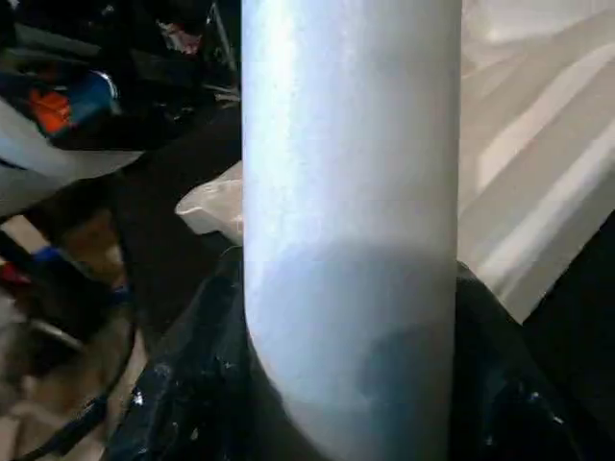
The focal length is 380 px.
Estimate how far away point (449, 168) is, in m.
0.068
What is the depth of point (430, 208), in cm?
6.6
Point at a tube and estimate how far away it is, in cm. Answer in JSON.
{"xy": [351, 82], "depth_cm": 6.0}
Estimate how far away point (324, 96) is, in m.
0.061
